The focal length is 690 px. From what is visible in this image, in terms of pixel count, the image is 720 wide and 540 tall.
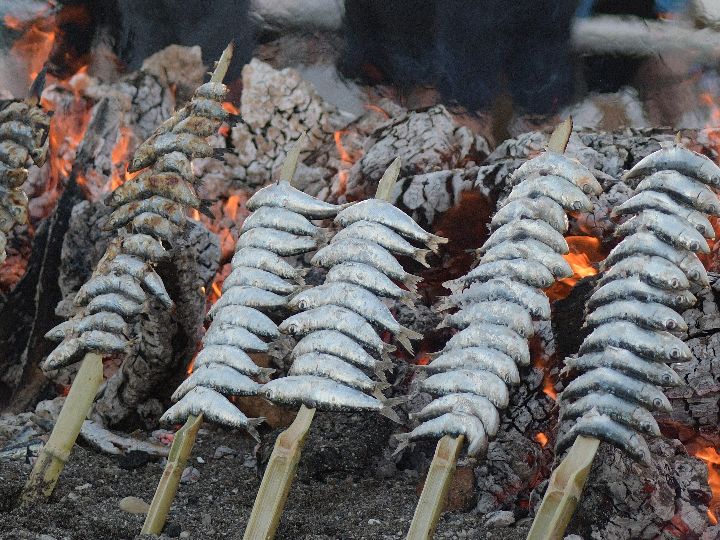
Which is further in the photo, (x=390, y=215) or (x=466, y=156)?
(x=466, y=156)

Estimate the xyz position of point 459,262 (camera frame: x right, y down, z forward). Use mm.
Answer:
(708, -57, 4987)

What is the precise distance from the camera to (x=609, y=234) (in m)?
4.72

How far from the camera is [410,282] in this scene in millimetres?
3450

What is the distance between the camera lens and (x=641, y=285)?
3090 millimetres

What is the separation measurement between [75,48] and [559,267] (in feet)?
19.5

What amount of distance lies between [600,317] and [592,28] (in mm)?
3291

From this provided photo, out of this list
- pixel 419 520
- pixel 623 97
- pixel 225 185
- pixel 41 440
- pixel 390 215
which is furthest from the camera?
pixel 225 185

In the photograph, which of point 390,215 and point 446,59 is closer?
point 390,215

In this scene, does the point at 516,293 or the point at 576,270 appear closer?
the point at 516,293

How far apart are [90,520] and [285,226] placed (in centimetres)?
185

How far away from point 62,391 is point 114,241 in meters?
2.09

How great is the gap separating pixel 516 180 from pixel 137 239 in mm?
2134

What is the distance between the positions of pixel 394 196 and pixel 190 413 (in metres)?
2.40

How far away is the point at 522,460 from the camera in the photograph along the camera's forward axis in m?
4.02

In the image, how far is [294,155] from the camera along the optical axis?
3.99 metres

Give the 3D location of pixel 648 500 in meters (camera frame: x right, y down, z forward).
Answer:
(1.38, 1.10, 3.39)

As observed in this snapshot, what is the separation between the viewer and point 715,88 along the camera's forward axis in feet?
17.4

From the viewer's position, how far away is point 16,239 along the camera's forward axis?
6383mm

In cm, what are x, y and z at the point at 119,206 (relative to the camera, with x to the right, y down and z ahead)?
(-148, -39, 416)

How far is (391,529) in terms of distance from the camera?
356 cm

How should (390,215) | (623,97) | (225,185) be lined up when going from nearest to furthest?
(390,215) < (623,97) < (225,185)

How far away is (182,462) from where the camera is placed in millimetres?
3424
